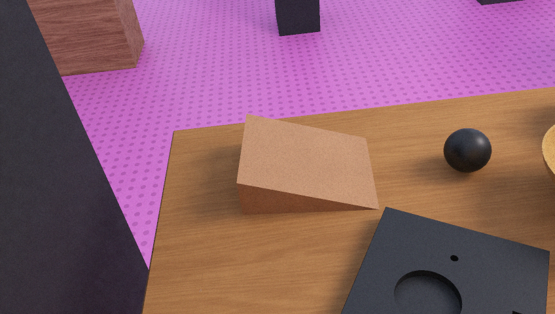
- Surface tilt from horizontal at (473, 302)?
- 0°
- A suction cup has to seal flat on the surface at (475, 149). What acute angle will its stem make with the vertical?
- 48°
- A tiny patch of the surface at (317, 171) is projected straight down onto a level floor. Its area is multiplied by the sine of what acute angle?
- 72°
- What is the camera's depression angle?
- 40°
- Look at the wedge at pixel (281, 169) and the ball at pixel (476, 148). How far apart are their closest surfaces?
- 2.8 in
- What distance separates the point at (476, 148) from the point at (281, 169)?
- 7.0 in
